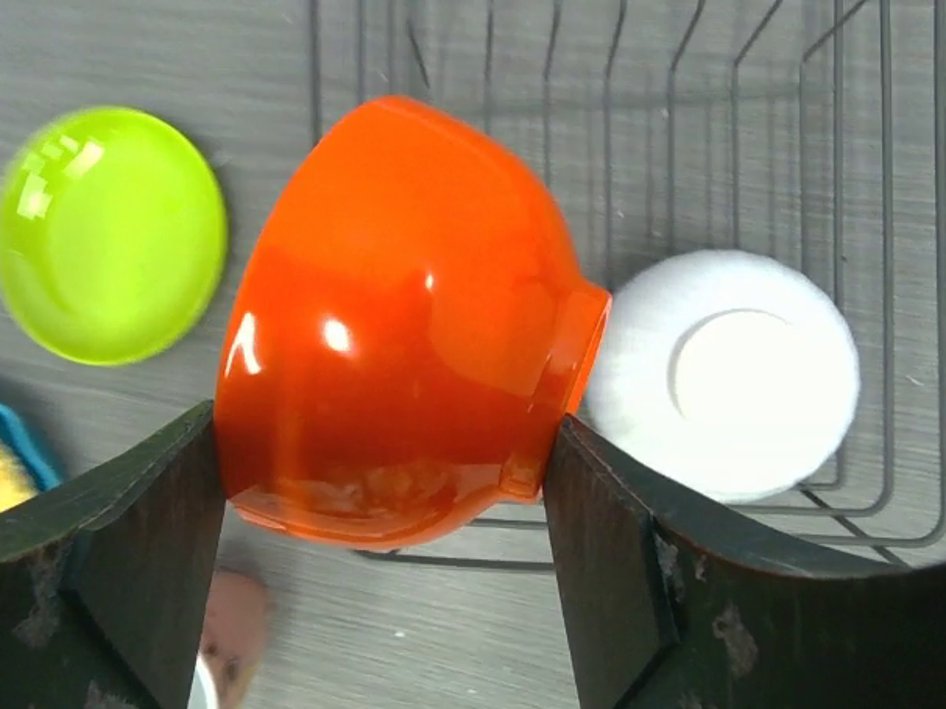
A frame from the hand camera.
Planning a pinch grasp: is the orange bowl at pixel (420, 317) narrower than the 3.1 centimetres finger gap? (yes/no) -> No
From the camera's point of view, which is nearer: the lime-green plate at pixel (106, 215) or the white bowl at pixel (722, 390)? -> The white bowl
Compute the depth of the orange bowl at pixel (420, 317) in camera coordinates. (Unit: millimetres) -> 123 millimetres
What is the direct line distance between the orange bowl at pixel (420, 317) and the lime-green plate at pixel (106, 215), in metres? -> 0.345 metres
